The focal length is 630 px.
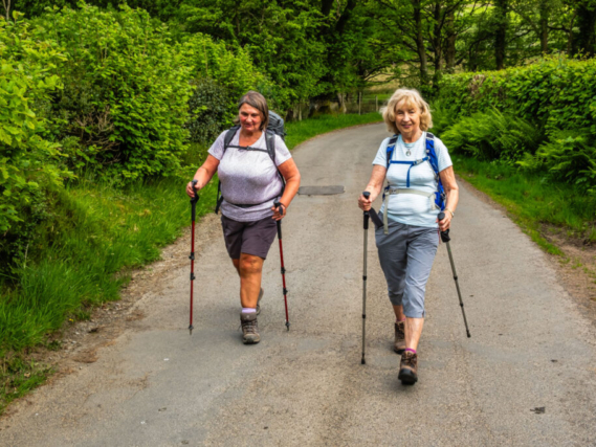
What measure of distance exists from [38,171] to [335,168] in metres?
11.8

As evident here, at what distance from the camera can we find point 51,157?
7745 mm

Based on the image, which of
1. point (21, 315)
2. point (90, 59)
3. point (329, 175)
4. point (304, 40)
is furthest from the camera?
point (304, 40)

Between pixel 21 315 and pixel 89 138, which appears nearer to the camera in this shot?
pixel 21 315

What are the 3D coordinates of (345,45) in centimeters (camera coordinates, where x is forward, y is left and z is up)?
(3626, -270, 1019)

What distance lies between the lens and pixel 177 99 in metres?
10.6

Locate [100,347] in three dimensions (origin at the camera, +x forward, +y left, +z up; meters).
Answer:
(5.60, 1.75, -1.09)

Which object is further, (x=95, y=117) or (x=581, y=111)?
(x=581, y=111)

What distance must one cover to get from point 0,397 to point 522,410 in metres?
3.65

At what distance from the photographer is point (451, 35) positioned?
3896 centimetres

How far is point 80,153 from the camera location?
29.9ft

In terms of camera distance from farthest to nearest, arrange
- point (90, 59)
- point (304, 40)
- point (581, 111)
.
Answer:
point (304, 40), point (581, 111), point (90, 59)

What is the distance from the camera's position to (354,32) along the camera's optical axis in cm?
3729

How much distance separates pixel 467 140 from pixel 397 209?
40.8 ft

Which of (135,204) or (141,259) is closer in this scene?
(141,259)

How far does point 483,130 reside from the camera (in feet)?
50.0

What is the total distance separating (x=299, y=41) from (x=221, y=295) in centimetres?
2569

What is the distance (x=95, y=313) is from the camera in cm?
639

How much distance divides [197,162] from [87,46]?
12.6 ft

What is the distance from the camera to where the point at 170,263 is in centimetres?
829

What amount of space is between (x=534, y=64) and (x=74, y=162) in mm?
10364

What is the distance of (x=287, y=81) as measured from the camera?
29802mm

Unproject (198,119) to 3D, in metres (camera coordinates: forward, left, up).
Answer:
(15.06, 2.36, 2.46)
